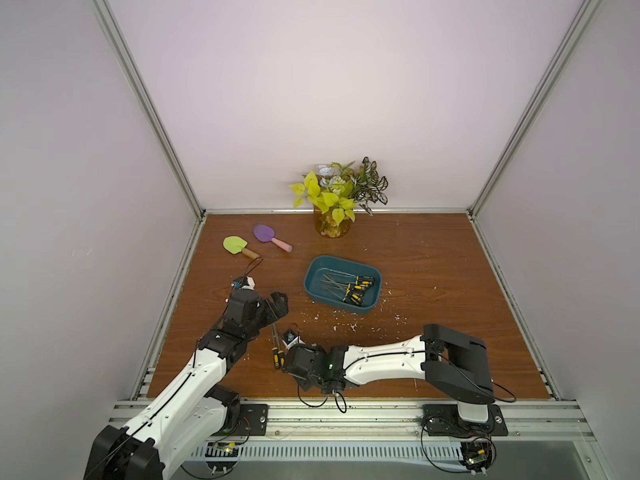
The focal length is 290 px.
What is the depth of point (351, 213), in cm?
95.8
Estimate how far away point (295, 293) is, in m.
0.997
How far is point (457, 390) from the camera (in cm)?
45.1
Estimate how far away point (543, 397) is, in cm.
80.4
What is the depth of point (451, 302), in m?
0.978
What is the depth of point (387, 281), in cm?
102.7
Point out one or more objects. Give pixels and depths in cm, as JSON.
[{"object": "teal plastic storage box", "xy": [343, 284], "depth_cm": 99.5}, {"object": "file tool", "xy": [358, 277], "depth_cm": 100.9}, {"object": "green toy shovel", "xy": [236, 245], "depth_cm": 112.6}, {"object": "purple toy shovel", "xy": [266, 235], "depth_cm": 116.8}, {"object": "amber vase with plants", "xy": [337, 190], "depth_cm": 103.8}]
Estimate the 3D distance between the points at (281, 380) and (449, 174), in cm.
93.9
